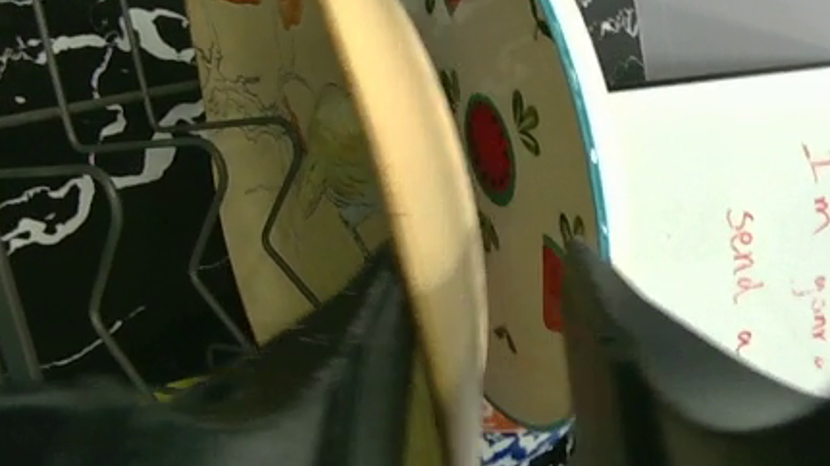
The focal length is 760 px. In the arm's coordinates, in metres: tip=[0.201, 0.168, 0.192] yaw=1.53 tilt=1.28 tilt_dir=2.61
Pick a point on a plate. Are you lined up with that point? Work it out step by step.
Plate: at (386, 170)
Going straight down, the gripper lands at: (26, 251)
Gap right in the image ≈ -0.037 m (measured in the arm's xy plane; from this camera angle, the point appears right of the landing spot)
Gap up in the image ≈ 0.011 m
Image right, in the arm's axes = (cos(yaw), sin(yaw)) = (cos(1.53), sin(1.53)) = (0.041, 0.999)
Image up, in the arm's axes = (-sin(yaw), cos(yaw)) = (-0.999, 0.041)
Move = gap right × image right + gap up × image up = -0.037 × (0.041, 0.999) + 0.011 × (-0.999, 0.041) = (-0.013, -0.037) m
Target = tip + move = (0.201, 0.168) + (-0.013, -0.037) = (0.188, 0.131) m
Distance to move = √((-0.013)² + (-0.037)²) = 0.039 m
Lined up (within 0.02 m)? 0.039 ≥ 0.02, so no
